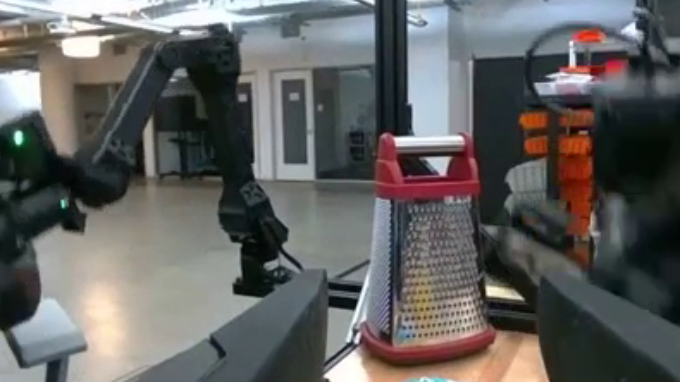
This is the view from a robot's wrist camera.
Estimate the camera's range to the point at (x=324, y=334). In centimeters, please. 10.0
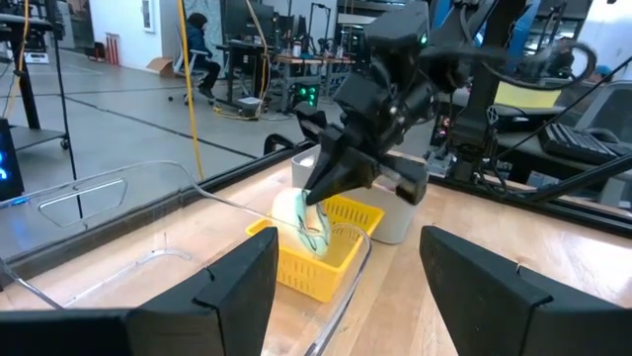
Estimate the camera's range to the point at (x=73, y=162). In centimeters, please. 241.9
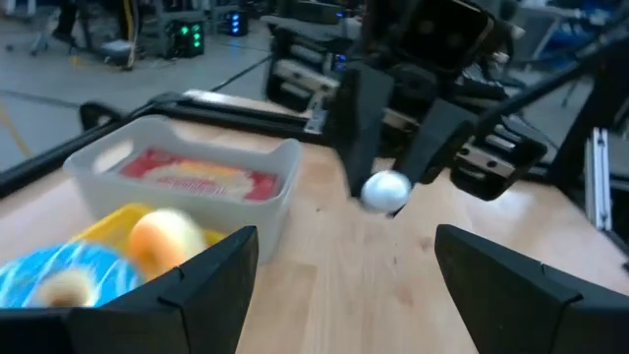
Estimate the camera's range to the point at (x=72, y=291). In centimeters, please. 18.3
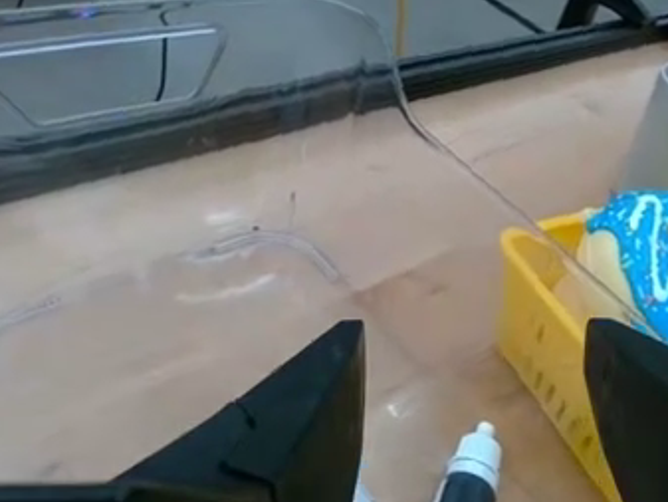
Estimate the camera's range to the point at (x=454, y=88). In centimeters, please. 41.8
